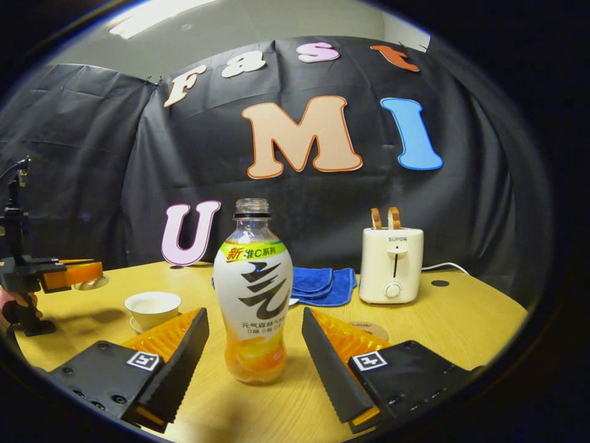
- depth at the teacup located at (152, 307) (centimetres): 22.1
- depth at the point at (362, 139) (centimetres): 64.0
- depth at the point at (218, 351) (centimetres): 21.0
- depth at the point at (195, 211) (centimetres): 82.6
- depth at the point at (258, 178) (centimetres): 69.2
- depth at the point at (399, 202) (centimetres): 64.4
- the point at (179, 143) depth (centimetres): 81.6
